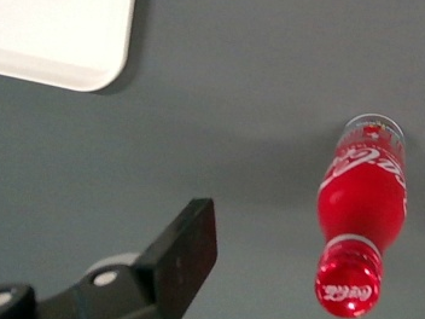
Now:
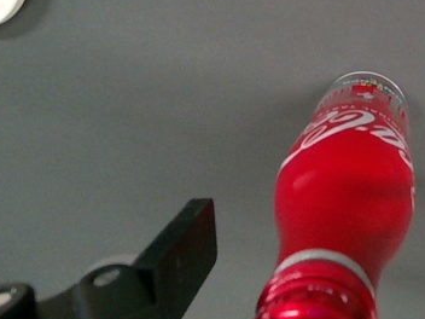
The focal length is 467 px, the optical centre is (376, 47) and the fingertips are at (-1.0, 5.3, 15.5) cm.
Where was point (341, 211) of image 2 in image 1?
[360, 215]
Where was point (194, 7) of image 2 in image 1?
[246, 62]
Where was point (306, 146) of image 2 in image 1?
[336, 175]
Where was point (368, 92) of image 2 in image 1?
[375, 132]
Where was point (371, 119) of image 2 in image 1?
[377, 154]
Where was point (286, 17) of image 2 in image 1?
[313, 73]
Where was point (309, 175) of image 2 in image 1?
[340, 194]
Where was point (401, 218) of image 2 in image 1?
[397, 220]
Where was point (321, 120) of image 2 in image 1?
[344, 155]
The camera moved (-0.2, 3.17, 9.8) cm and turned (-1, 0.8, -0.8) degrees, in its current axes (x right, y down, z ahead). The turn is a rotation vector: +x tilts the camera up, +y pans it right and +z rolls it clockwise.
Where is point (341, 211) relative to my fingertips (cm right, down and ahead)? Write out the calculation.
In image 1: (360, 215)
Lens distortion: small, but the parallax is too slight for a reliable depth
Depth ≈ 13.9 cm
Right of the camera = (x − centre x) × depth ÷ focal length = (341 − 376) × 13.9 ÷ 467 = -1.0 cm
Down from the camera = (y − centre y) × depth ÷ focal length = (211 − 47) × 13.9 ÷ 467 = 4.9 cm
Offset = (right, down, depth) − fingertips = (-1.0, 4.9, 13.9) − (-1.0, 5.3, 15.5) = (0.0, -0.4, -1.6) cm
If I closed now, would that point be between the fingertips? yes
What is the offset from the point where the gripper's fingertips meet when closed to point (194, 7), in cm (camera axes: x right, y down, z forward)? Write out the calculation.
In image 1: (246, 62)
Lens distortion: small
With the camera's turn undone = (246, 62) rotated by (1, -0.8, 0.8) degrees = (239, 52)
Parallax in x = 239 − 194 = 45 px
Pixels from centre = 239 − 376 = -137 px
Depth = (focal length × move right − pixels from centre × move ahead) ÷ parallax = (467 × (-0.2) − (-137) × 9.8) ÷ 45 = (-93.4 − (-1342.6)) ÷ 45 = 1249.2 ÷ 45 = 27.8 cm
Right of the camera = (x − centre x) × depth ÷ focal length = (194 − 376) × 27.8 ÷ 467 = -10.8 cm
Down from the camera = (y − centre y) × depth ÷ focal length = (7 − 47) × 27.8 ÷ 467 = -2.4 cm
Offset = (right, down, depth) − fingertips = (-10.8, -2.4, 27.8) − (-1.0, 5.3, 15.5) = (-9.8, -7.7, 12.3) cm
If I closed now, would that point be between the fingertips? no
